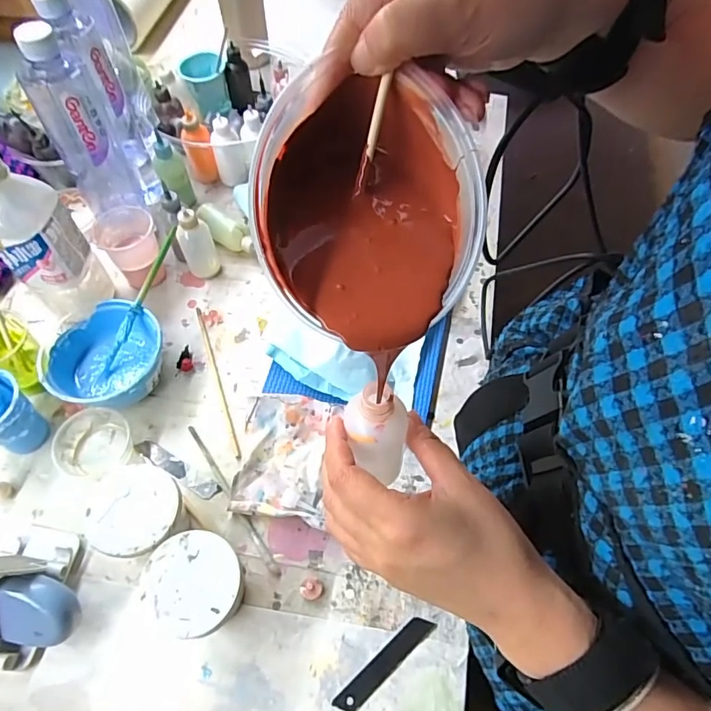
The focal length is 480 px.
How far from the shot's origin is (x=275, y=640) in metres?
0.382

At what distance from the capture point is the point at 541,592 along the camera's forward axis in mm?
220

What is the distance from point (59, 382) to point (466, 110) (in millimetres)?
435

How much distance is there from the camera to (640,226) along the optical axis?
63.5 cm

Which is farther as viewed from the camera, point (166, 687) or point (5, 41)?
point (5, 41)

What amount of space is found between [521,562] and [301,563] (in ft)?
0.804

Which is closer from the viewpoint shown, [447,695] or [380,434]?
[380,434]

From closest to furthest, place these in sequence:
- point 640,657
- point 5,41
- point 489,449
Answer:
point 640,657, point 489,449, point 5,41

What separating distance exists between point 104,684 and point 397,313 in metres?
0.391

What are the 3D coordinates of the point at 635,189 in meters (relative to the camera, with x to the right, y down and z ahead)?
(0.341, -0.200, 0.613)

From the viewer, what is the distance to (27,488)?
0.447 m

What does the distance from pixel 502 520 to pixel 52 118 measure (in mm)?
537

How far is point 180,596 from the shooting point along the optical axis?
0.335m

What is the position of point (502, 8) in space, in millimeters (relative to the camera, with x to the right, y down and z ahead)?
(58, -138, 203)

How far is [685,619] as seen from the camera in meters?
0.214

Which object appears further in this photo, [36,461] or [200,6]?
[200,6]

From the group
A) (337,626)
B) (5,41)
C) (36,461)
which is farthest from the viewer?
(5,41)

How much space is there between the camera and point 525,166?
18.18 inches

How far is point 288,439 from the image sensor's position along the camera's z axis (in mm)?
473

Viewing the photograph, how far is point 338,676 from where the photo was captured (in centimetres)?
37.1

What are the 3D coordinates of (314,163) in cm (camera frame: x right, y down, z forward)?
(-2.2, -9.8, 25.4)

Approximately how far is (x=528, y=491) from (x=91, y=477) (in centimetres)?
39.2

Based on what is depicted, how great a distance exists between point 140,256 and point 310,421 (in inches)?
10.62
